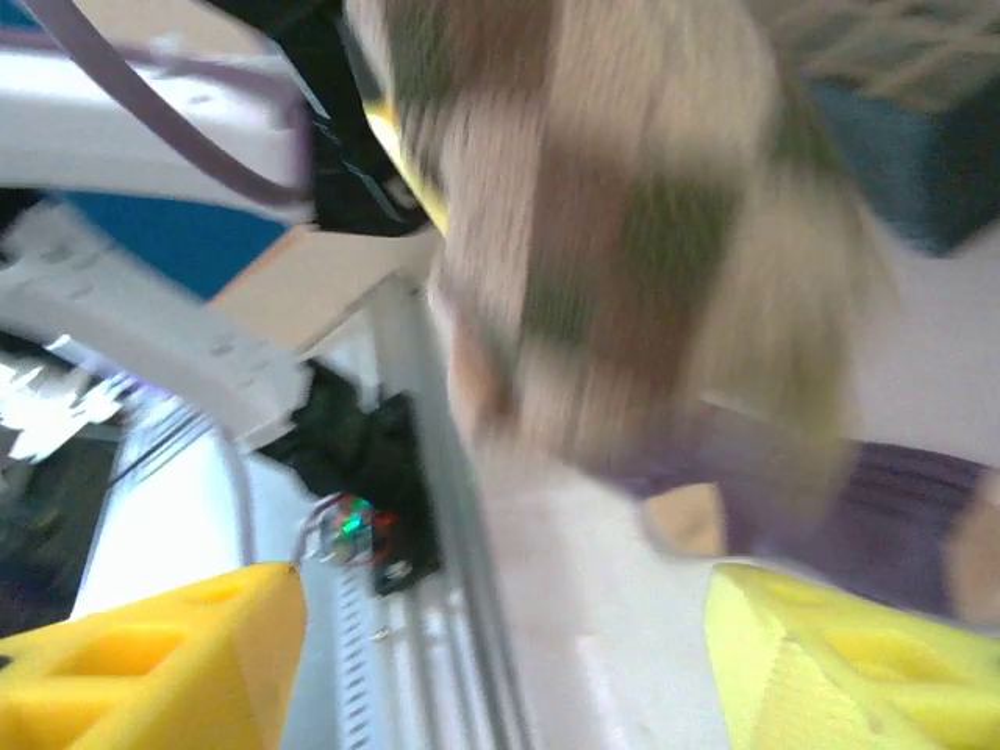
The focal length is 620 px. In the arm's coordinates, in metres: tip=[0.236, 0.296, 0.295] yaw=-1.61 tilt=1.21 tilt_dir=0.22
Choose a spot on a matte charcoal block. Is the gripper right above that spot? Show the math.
Matte charcoal block: pixel (900, 74)
Where the gripper would land: below the picture
Gap right in the picture ≈ 0.149 m
Gap up in the picture ≈ 0.333 m
Picture right, in the arm's axes = (cos(yaw), sin(yaw)) = (cos(-1.61), sin(-1.61)) = (-0.039, -0.999)
Picture up, in the arm's axes = (-sin(yaw), cos(yaw)) = (0.999, -0.039)
Move = gap right * picture right + gap up * picture up = 0.149 * (-0.039, -0.999) + 0.333 * (0.999, -0.039) = (0.327, -0.162) m
New position = tip + move = (0.236, 0.296) + (0.327, -0.162) = (0.563, 0.134) m
Distance to move = sqrt(0.327^2 + (-0.162)^2) = 0.365 m
Lined up (within 0.02 m)? 0.365 >= 0.02, so no
